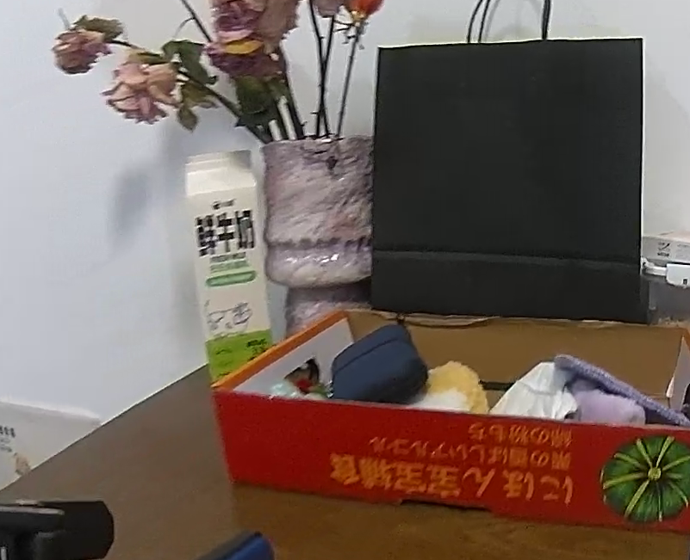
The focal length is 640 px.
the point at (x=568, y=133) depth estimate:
530 millimetres
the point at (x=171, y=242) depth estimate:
886 millimetres
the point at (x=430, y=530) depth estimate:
363 millimetres
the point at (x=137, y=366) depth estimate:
961 millimetres
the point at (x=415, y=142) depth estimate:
598 millimetres
